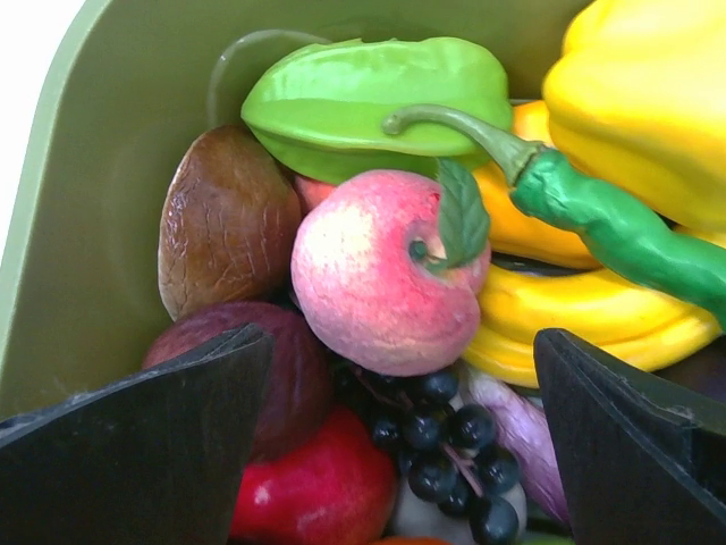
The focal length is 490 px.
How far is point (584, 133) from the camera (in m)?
0.15
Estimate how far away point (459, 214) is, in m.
0.15
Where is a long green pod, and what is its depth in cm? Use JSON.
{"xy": [668, 261], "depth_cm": 14.7}
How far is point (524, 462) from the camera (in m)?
0.20
